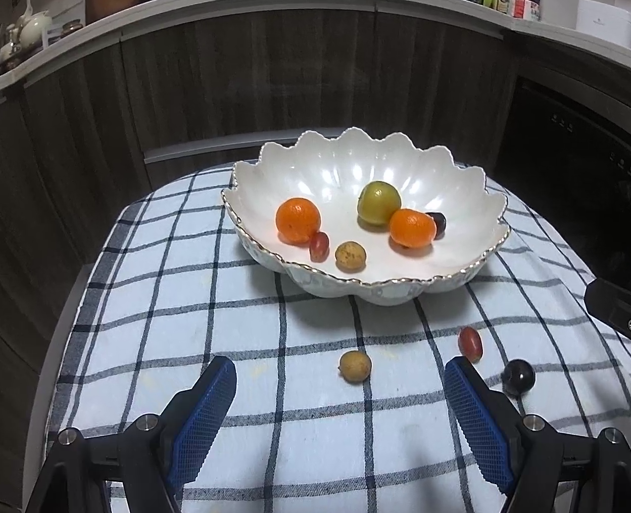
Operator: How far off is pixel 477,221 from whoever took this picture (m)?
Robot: Its depth is about 0.294 metres.
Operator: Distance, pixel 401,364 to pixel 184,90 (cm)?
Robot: Straight line: 71.2 centimetres.
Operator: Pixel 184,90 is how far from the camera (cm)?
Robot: I'd estimate 60.4 centimetres.
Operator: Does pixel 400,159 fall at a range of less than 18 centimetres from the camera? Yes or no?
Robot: no
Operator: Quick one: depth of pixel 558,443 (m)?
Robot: I'd say 0.051 metres.
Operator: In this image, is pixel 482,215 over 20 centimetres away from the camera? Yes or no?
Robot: yes
